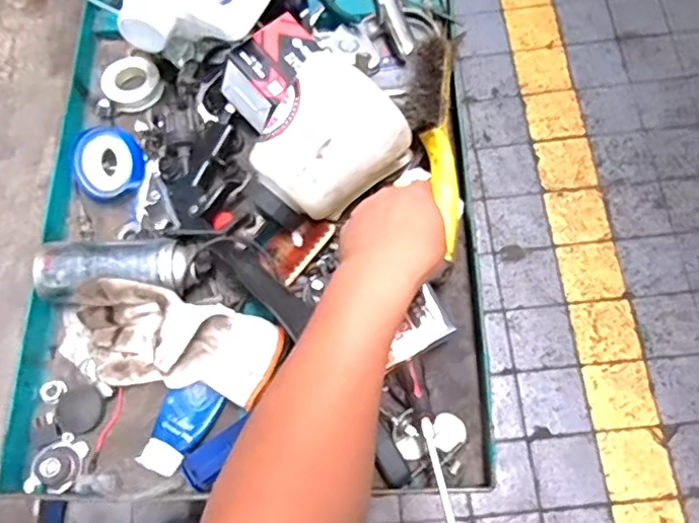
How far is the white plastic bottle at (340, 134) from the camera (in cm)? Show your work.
Opposite edges: (374, 82), (278, 199)
Physical span ≈ 14.0 cm
Apparent span = √((374 − 278)² + (199 − 82)²) = 151 px
Focal length ≈ 600 px
Distance from the camera = focal length × physical span ÷ apparent span = 600 × 14.0 ÷ 151 = 55.6 cm
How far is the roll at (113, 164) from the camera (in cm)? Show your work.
Opposite edges: (107, 126), (107, 202)
Physical span ≈ 8.2 cm
Apparent span = 202 − 126 = 76 px
Distance from the camera = focal length × physical span ÷ apparent span = 600 × 8.2 ÷ 76 = 64.7 cm
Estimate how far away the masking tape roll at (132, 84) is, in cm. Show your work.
Opposite edges: (99, 84), (164, 84)
Physical span ≈ 7.6 cm
Apparent span = 164 − 99 = 65 px
Distance from the camera = focal length × physical span ÷ apparent span = 600 × 7.6 ÷ 65 = 70.2 cm
